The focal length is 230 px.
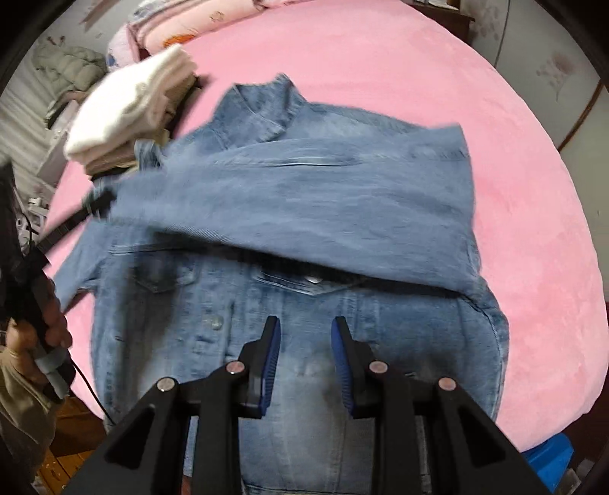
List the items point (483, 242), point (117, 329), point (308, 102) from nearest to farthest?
point (483, 242) → point (117, 329) → point (308, 102)

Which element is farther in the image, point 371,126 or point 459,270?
point 371,126

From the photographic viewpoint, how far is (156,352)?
0.215m

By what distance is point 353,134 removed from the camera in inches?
10.05

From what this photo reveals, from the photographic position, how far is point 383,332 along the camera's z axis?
0.176 metres

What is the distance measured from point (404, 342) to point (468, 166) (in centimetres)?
18.1

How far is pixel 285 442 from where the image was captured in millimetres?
159

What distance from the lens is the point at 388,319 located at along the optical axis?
0.597 feet

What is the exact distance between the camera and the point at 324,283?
206mm

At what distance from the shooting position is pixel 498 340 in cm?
14.1

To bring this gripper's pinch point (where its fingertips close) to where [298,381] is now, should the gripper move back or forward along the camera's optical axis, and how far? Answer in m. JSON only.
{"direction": "forward", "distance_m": 0.047}

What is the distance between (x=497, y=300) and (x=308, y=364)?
0.189m

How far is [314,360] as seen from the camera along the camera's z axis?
18.0 cm

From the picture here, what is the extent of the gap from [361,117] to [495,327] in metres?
0.292

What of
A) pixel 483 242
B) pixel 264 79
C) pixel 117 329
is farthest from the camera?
pixel 264 79

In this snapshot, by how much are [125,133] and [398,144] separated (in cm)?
44.2

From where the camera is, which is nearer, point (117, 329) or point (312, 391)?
point (312, 391)

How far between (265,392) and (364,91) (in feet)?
1.287

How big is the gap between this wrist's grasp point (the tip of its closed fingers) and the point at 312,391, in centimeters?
8.1

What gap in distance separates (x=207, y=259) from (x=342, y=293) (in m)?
0.149

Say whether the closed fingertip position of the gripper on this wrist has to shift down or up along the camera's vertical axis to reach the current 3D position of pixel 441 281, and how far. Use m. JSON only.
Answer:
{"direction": "up", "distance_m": 0.022}

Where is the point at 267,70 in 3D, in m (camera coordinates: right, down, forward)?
(-0.080, -0.402, 0.360)

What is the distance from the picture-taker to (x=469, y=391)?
136 millimetres

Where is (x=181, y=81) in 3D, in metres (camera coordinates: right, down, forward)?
(-0.271, -0.396, 0.340)

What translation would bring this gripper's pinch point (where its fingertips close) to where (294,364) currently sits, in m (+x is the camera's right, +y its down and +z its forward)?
(-0.010, 0.050, 0.053)

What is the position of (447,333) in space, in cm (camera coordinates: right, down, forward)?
(11.7, 5.9, 15.9)

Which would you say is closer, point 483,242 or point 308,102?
point 483,242
